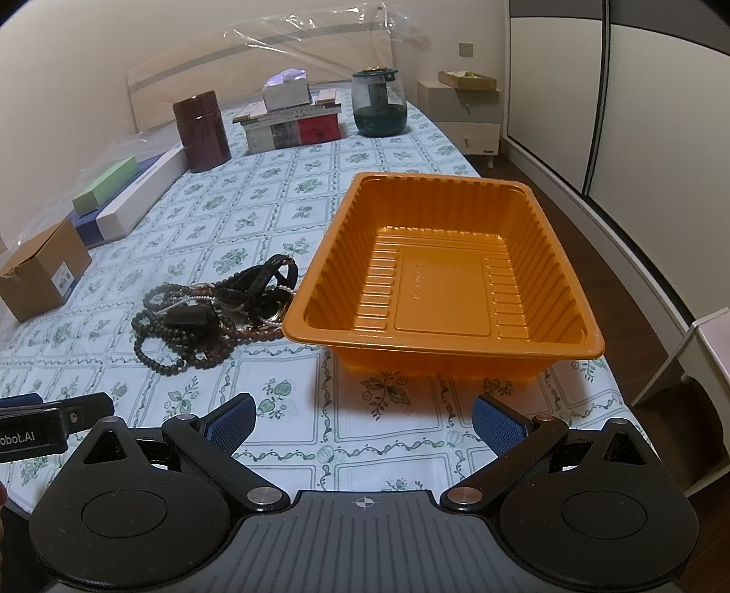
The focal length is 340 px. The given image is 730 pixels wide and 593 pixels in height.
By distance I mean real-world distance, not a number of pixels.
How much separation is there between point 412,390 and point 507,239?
0.788ft

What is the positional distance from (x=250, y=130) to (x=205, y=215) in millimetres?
310

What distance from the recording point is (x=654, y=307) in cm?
85.0

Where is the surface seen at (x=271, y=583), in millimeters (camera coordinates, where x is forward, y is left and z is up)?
(36, 13, -38)

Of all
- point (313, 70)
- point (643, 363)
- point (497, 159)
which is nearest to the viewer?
point (643, 363)

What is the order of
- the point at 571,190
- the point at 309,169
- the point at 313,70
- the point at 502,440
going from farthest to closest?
the point at 313,70 → the point at 571,190 → the point at 309,169 → the point at 502,440

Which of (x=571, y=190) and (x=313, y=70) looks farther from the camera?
(x=313, y=70)

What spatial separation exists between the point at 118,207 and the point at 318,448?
59.3 cm

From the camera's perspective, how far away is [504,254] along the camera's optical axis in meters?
0.37

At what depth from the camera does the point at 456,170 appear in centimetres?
54.2

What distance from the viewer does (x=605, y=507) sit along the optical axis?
1.73 inches

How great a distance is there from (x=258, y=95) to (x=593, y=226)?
1839 mm

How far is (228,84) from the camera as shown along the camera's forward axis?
1.51 meters

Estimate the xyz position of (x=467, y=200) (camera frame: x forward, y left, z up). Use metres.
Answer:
(0.385, -0.125, 0.139)

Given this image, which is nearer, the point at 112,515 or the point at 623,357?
the point at 112,515

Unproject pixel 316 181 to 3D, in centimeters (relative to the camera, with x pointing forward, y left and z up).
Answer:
(55.7, 8.2, 23.2)

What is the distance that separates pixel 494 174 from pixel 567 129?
0.54m

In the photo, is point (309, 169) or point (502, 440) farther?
point (309, 169)

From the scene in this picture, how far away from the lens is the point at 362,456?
217 mm

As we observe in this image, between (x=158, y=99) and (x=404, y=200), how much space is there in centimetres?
207.6

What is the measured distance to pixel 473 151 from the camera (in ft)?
5.51

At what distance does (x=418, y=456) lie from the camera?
0.697ft

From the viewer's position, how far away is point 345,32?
1.38 metres
